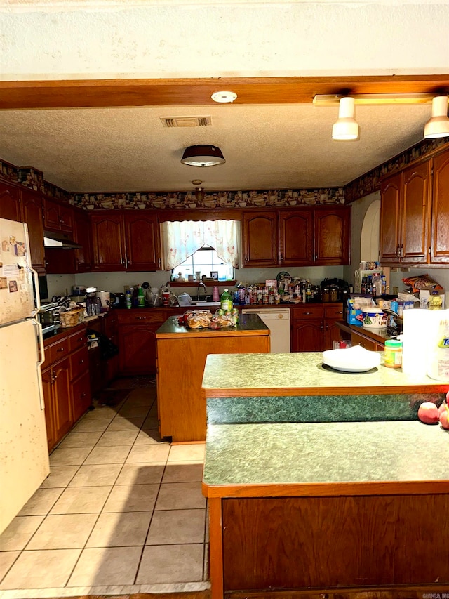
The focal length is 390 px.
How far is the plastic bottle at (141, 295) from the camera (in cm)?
518.8
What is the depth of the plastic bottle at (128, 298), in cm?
512.1
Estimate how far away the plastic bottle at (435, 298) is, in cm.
231.8
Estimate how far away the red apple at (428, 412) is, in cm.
149.7
